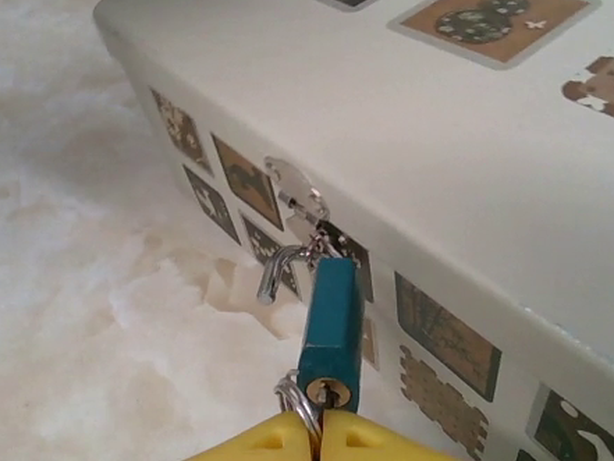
[request] To reach the tiny teal padlock at 327,379, does the beige tiled box at 504,82 need to go left or right, judging by the image?
[reply] left
[request] Is the tiny teal padlock at 327,379 less wide than 2.1 cm?
[reply] yes
[request] Which way, up or down in the image, would the beige tiled box at 504,82 have to slide to end up at the tiny teal padlock at 327,379?
[reply] down
